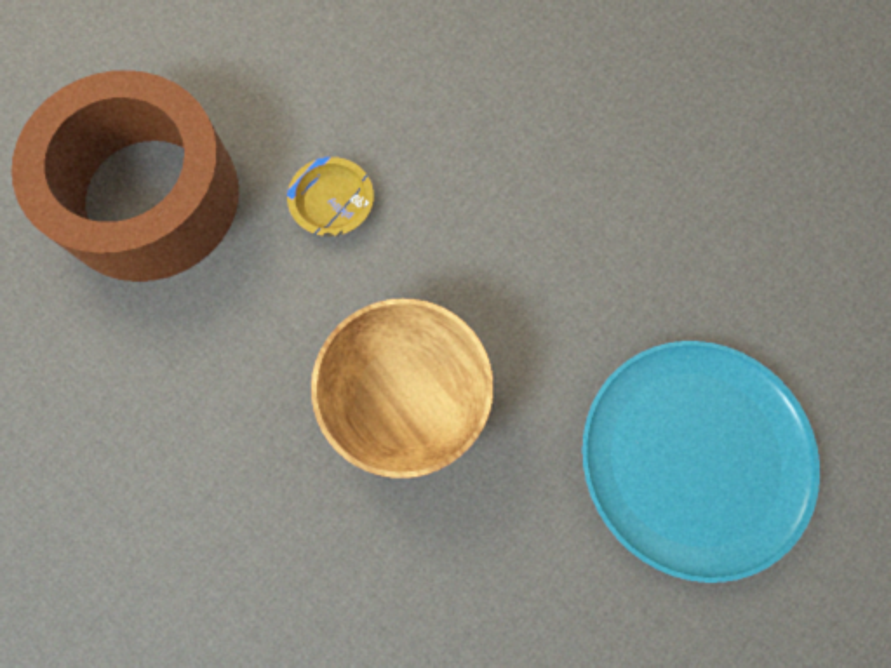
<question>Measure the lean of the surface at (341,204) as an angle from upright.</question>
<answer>90 deg</answer>
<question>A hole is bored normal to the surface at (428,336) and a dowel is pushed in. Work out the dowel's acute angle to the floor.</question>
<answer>33 deg</answer>
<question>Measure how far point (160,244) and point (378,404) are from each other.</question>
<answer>0.147 meters</answer>
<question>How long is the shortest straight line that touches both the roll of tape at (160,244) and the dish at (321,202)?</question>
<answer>0.032 meters</answer>
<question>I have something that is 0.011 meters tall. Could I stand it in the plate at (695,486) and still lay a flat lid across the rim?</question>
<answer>No</answer>
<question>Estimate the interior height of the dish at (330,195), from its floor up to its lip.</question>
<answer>0.007 meters</answer>
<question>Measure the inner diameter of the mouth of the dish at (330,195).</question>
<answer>0.043 meters</answer>
